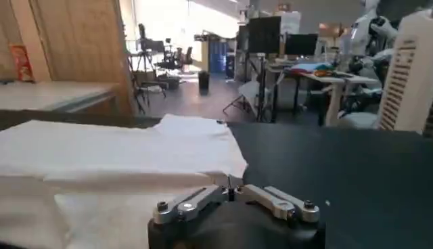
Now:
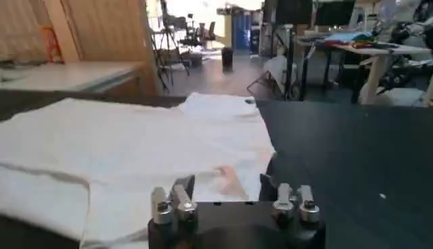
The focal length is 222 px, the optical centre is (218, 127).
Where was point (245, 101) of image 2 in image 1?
[217, 121]
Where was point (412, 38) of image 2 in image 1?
[365, 70]
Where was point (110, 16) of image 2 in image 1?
[87, 38]
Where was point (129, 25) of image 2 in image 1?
[106, 47]
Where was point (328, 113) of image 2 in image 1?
[295, 133]
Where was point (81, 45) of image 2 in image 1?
[54, 65]
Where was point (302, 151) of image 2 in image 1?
[271, 168]
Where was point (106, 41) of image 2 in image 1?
[81, 62]
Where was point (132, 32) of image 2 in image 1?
[109, 54]
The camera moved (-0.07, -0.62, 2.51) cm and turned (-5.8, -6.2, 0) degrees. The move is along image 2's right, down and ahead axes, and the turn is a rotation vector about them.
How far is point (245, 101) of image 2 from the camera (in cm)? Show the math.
Same point in image 1: (217, 121)
Lens distortion: small
With the camera's turn undone = (217, 121) rotated by (5.8, 6.2, 0) degrees = (241, 98)
Disparity in x = 241 - 245 = -4 px, too small to triangulate
Depth ≈ 55.1 cm
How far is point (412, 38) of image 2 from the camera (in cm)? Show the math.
Same point in image 1: (365, 70)
Lens distortion: small
With the camera's turn undone = (365, 70) rotated by (5.8, 6.2, 0) degrees = (408, 39)
Disparity in x = 408 - 412 = -4 px, too small to triangulate
Depth ≈ 214.0 cm
